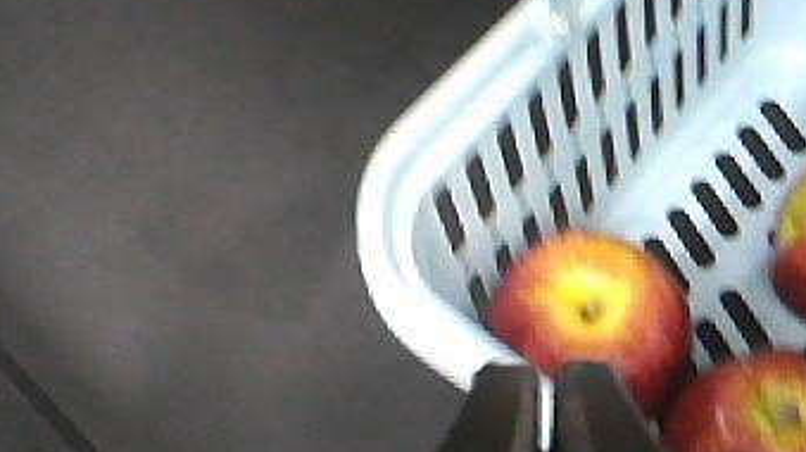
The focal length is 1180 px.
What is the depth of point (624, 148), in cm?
49.0
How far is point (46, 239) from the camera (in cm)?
52.6
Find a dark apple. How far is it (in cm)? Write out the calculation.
Position in the image: (583, 298)
Edge pixels: (507, 276), (688, 347)
Span in pixels = sqrt((688 - 507)^2 + (347 - 276)^2) = 194 px
True span: about 7.0 cm
Distance from the camera = focal length * true span / span in pixels = 1180 * 7.0 / 194 = 42.6 cm
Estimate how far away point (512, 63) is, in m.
0.389
